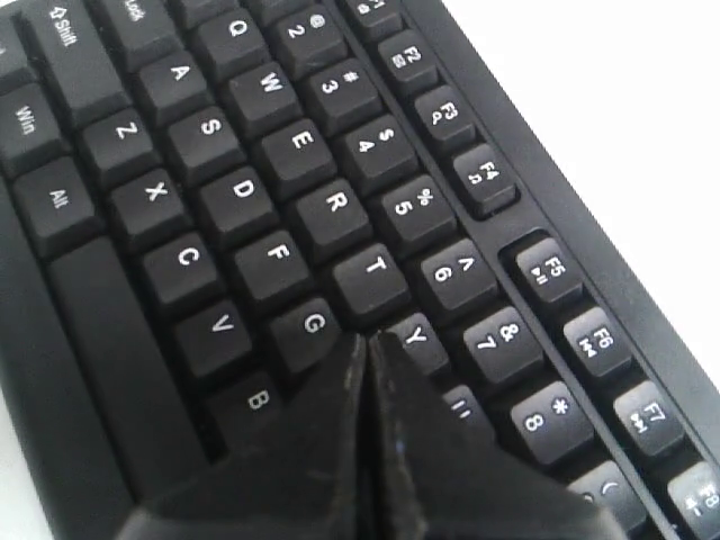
<question>The keyboard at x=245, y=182: left or right of the hand?</question>
<answer>I'm going with left.</answer>
<question>If the end effector travels 50 mm straight along where it's pointed, does it stop short of the keyboard?</question>
<answer>Nope.</answer>
<question>Vertically, in the gripper's view, how far is the keyboard from the jaws' center line?</question>
<answer>Around 41 mm up, I think.</answer>
